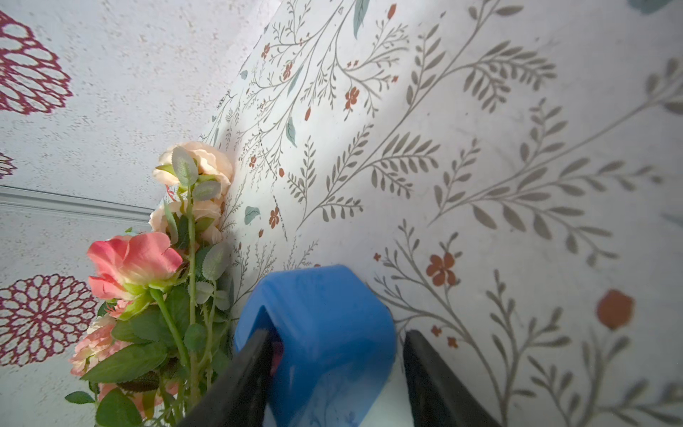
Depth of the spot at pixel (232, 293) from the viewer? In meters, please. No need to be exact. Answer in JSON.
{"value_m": 0.24}
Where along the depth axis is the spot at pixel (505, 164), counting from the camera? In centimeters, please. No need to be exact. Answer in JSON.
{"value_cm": 9}
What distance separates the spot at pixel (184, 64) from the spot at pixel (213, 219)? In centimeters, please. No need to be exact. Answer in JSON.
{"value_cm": 24}
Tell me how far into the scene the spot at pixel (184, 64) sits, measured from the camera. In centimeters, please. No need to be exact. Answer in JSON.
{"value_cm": 36}
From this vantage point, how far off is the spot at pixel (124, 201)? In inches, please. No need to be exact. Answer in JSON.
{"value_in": 26}
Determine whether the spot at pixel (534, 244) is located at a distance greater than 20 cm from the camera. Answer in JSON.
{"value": false}
